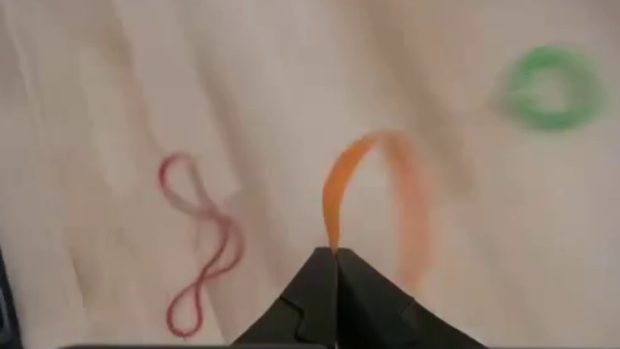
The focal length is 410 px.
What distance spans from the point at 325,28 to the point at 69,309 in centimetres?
26.7

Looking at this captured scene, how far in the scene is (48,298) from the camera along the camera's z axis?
283 millimetres

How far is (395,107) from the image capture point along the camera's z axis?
0.867 ft

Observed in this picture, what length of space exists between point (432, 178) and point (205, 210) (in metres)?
0.150

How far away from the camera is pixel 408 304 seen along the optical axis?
73 millimetres

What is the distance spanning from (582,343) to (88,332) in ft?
1.024

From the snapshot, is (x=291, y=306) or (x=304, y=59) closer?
(x=291, y=306)

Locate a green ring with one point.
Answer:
[550,88]

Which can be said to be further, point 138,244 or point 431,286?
point 138,244

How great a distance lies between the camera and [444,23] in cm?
26.8

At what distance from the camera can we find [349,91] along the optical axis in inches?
10.68

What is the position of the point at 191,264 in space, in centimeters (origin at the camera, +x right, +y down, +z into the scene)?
(-8.0, 6.1, 27.0)

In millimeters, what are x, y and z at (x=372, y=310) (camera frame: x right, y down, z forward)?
(11, 24, 70)

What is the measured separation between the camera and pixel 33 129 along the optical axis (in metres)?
0.308

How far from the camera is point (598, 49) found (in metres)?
0.250

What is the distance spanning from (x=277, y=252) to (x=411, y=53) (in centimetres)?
15.5

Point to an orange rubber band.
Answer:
(385,205)

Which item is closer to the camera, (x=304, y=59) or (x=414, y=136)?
(x=414, y=136)

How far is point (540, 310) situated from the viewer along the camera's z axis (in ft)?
0.756
